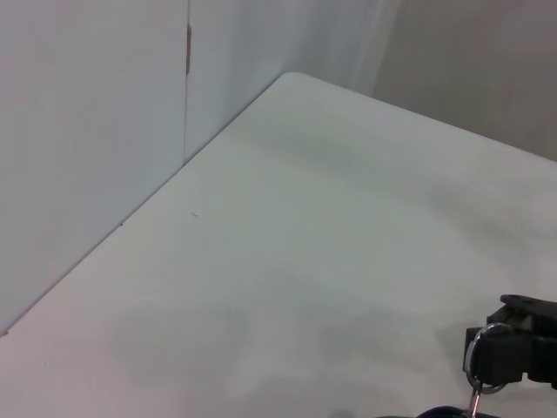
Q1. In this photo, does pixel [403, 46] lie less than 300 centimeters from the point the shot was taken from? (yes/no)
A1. Yes

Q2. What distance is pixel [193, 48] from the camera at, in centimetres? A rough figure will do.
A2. 45 centimeters

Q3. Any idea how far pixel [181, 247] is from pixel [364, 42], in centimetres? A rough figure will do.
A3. 75 centimeters

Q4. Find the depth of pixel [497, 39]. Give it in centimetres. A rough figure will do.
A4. 112 centimeters

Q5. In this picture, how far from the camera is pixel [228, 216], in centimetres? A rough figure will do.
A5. 49 centimeters

